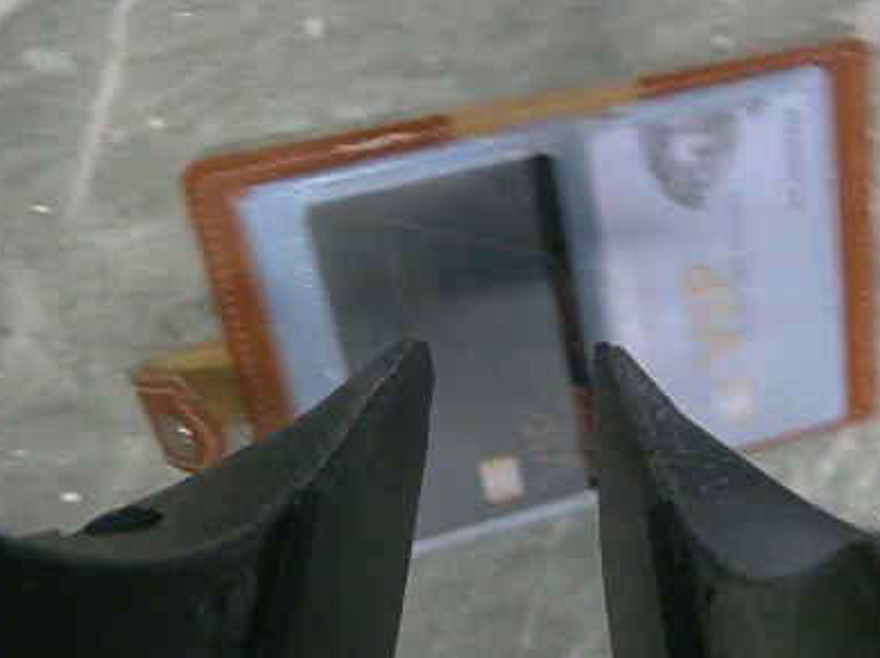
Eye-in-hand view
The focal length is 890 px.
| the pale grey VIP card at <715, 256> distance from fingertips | 0.080 m |
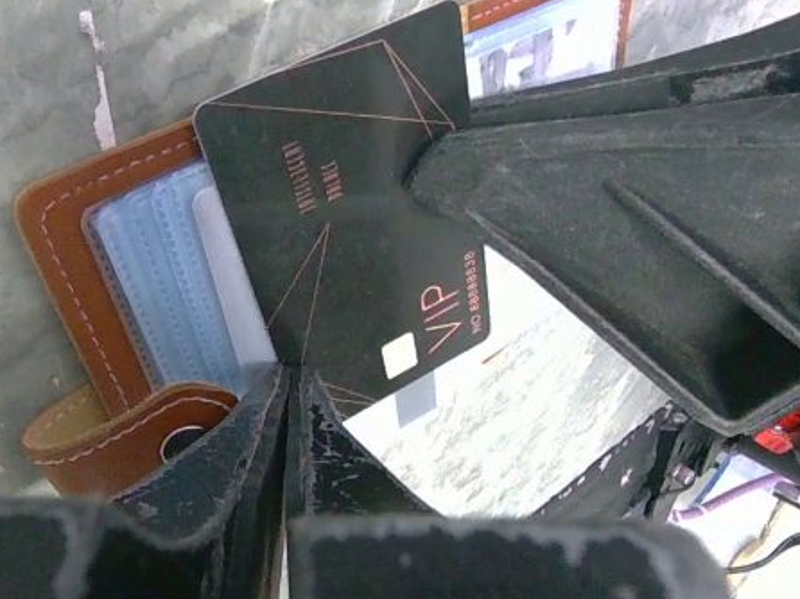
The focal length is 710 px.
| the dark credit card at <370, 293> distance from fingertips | 0.022 m |
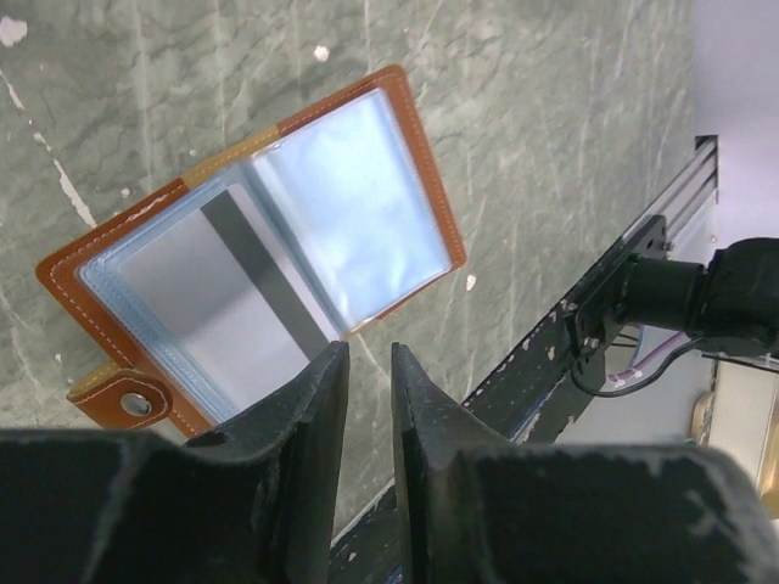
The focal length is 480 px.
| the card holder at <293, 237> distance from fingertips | 0.078 m |
